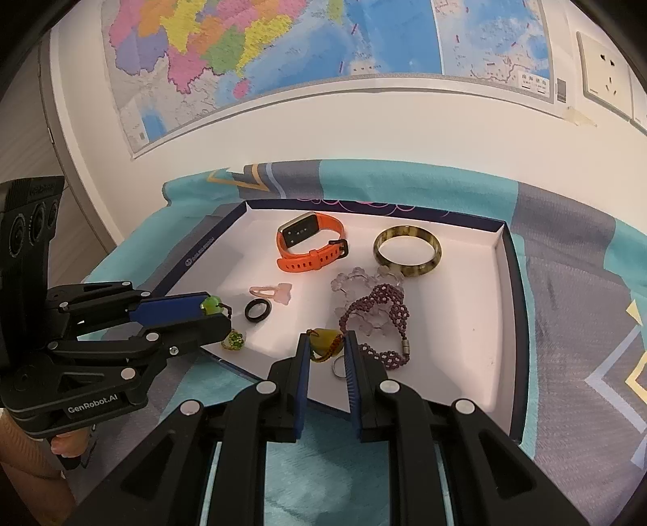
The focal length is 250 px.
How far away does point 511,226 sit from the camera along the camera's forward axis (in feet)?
0.763

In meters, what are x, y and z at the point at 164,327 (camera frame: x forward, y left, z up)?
(0.109, 0.085, -0.025)

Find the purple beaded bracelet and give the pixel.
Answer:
[384, 319]

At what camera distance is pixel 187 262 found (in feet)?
0.762

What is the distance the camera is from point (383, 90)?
217 mm

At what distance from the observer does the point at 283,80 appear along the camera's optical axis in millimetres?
248

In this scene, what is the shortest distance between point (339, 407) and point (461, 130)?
0.963 ft

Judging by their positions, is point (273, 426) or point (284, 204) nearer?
point (273, 426)

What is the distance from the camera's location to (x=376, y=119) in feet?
0.814

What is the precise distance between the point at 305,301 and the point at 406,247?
0.106 metres

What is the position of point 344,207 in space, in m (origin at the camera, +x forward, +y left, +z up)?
(0.247, -0.019, 0.074)

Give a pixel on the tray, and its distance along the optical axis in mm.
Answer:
[502,259], 177 mm

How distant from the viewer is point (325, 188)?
0.322 meters

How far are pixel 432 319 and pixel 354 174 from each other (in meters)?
0.211

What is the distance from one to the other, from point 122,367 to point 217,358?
7.1cm

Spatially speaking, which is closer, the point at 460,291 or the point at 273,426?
the point at 273,426

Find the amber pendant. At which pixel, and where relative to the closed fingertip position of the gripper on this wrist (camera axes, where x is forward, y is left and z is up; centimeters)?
(323, 344), offset (-0.9, 0.2, 0.4)

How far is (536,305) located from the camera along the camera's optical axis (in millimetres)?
147

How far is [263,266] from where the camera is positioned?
0.236 metres
